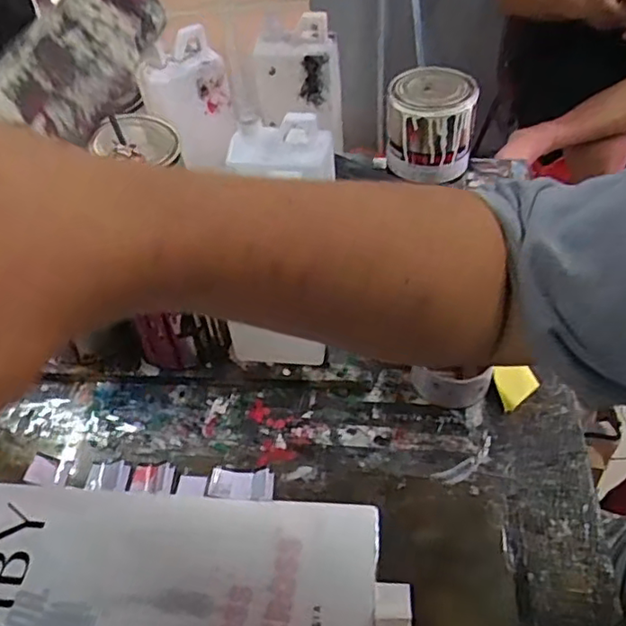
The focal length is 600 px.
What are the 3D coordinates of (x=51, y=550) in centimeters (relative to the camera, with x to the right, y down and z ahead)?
(-23.4, 21.3, 54.1)

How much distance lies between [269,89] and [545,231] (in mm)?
544

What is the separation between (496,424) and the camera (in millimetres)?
598

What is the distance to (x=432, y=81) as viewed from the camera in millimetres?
774

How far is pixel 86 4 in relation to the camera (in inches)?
10.27

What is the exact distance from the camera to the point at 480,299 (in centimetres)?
28.7

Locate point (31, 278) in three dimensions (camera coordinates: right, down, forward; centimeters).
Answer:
(-6.4, -0.8, 13.7)

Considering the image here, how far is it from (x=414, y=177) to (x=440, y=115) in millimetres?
91

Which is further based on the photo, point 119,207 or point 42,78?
point 42,78

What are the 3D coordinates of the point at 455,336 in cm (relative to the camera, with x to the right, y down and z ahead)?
(6.9, 1.1, 29.1)

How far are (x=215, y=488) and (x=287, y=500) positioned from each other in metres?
0.070

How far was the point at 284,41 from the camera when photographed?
28.31 inches

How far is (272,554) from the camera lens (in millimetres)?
527

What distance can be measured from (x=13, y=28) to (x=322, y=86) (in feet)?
1.699

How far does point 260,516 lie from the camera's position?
550mm

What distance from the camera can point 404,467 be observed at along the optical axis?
57.2 cm

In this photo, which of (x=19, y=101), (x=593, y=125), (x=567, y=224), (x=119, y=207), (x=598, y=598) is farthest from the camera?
(x=593, y=125)

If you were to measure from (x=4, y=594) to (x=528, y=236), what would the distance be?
516 mm

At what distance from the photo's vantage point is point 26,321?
0.136 meters

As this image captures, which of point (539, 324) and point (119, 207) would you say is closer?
point (119, 207)

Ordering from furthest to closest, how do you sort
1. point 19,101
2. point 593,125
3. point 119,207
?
point 593,125 → point 19,101 → point 119,207

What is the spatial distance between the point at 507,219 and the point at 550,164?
130.5 cm
